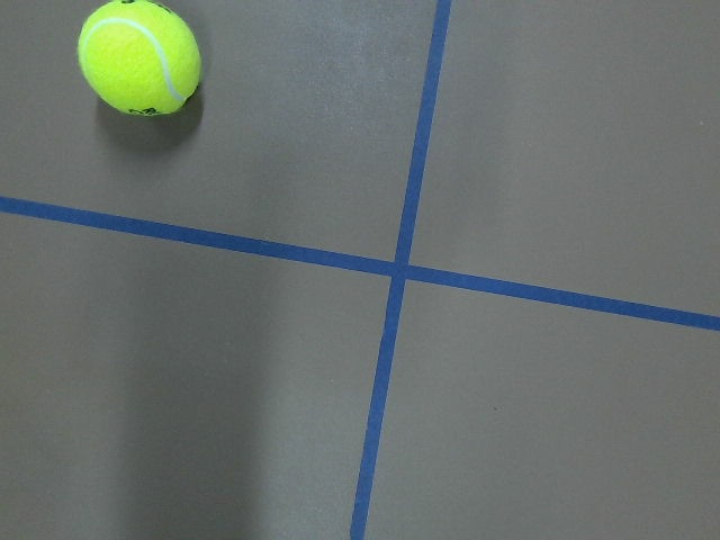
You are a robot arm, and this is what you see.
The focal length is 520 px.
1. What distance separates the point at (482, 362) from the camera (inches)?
14.4in
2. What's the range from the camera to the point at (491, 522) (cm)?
36.4cm
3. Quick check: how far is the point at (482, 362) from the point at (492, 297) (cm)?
4.7cm
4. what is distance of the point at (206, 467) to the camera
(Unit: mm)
351mm
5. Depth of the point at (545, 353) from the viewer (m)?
0.369m
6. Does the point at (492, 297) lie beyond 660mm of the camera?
no
